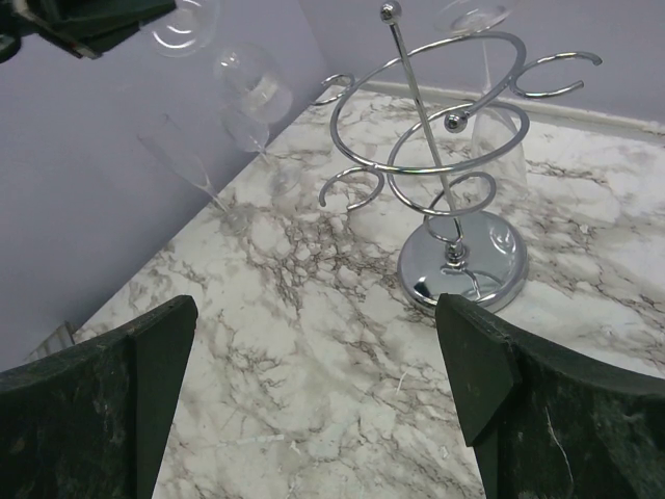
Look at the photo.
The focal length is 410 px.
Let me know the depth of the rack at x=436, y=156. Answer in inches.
about 13.6 in

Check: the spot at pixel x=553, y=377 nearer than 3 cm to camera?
no

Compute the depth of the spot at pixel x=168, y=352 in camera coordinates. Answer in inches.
about 4.8 in

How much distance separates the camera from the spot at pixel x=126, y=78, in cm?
about 66.0 cm

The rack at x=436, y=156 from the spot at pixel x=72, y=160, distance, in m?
about 0.602 m

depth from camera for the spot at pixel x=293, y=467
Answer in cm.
about 42.3 cm

